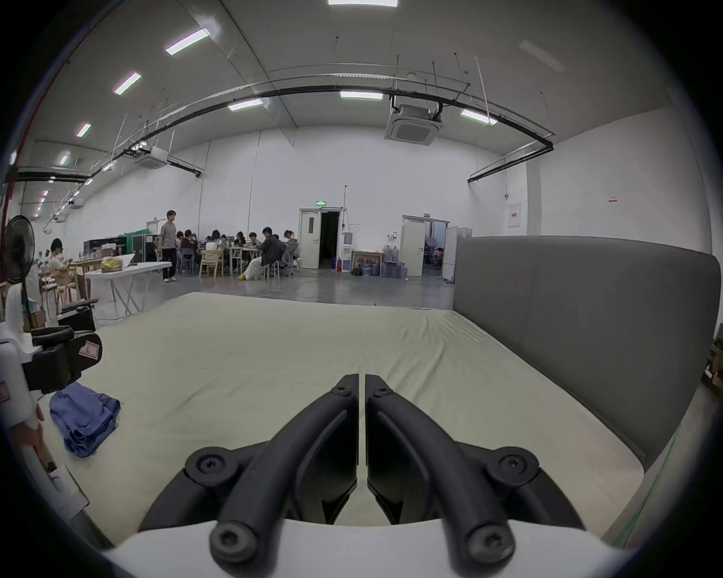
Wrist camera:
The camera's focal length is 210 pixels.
**Question:** How far off is the surface at (543, 218) from whoever took this picture (feet)? Just the number.
**Answer:** 18.8

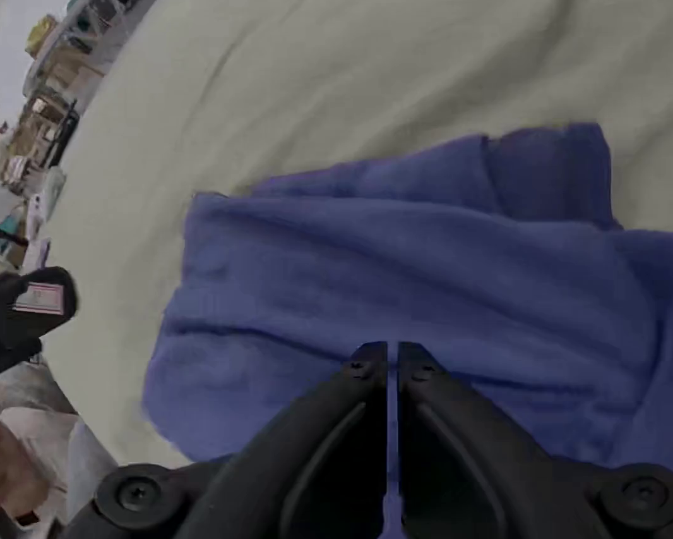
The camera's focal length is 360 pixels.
**Question:** How far off is the surface at (197, 178) from whoever took this picture (feet)? Just the number.
**Answer:** 1.0

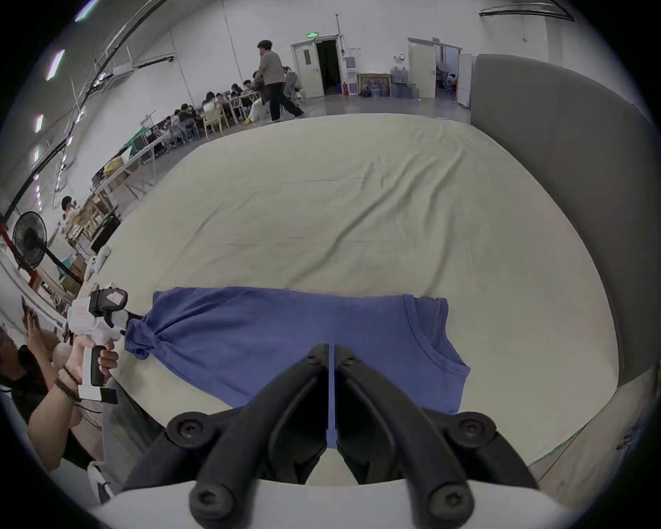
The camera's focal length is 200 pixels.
**Question:** How far off is the surface at (215, 107) from whoever took this picture (feet)? Just the number.
**Answer:** 11.1

